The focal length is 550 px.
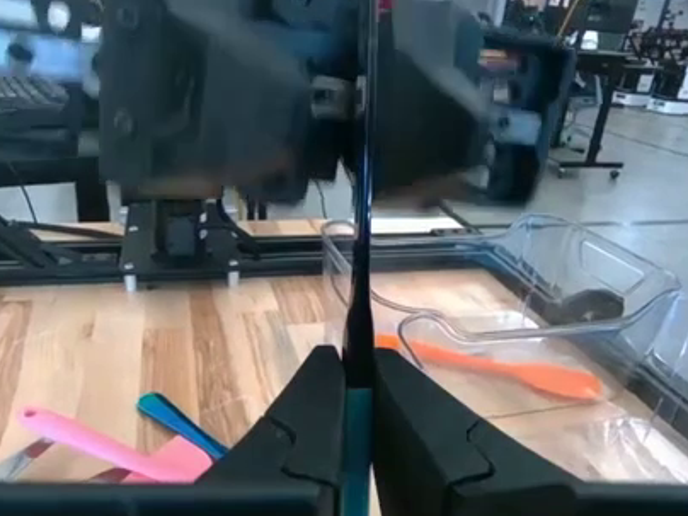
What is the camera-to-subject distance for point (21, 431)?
356mm

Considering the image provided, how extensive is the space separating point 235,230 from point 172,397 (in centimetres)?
25.6

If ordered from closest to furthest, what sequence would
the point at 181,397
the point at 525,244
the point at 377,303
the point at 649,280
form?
the point at 181,397, the point at 649,280, the point at 377,303, the point at 525,244

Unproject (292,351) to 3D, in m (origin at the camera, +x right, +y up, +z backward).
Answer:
(-0.046, -0.082, -0.483)

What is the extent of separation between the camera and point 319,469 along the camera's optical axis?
0.200ft

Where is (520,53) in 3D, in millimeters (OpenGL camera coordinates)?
(56, 66, -185)

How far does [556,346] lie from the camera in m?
0.520

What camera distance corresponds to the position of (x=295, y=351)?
484 millimetres

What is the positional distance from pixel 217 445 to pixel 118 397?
0.098 meters

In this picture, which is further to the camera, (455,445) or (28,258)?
(28,258)

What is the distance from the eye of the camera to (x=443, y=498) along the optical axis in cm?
6.1

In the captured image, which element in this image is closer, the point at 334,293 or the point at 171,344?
the point at 171,344

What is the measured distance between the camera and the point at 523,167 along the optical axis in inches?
7.68

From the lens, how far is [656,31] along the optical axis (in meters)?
5.473

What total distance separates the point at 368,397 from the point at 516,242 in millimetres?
622

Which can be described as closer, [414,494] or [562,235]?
[414,494]

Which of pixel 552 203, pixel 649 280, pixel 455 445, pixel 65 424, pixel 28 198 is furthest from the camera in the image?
pixel 552 203

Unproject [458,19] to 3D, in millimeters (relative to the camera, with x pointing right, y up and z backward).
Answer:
(33, 69, -167)

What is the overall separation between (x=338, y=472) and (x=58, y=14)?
0.149 meters

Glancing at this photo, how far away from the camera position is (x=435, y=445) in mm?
68

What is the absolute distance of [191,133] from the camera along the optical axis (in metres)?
0.141

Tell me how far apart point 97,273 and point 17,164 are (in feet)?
1.048

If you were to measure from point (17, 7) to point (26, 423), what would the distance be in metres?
0.262
